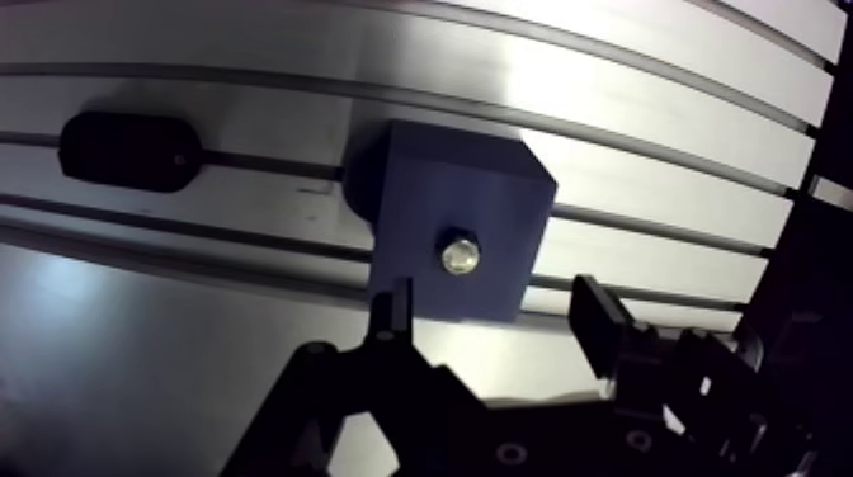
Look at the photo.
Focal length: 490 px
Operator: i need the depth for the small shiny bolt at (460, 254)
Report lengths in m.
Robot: approximately 0.210 metres
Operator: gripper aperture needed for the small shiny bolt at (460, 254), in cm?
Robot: approximately 1.7 centimetres
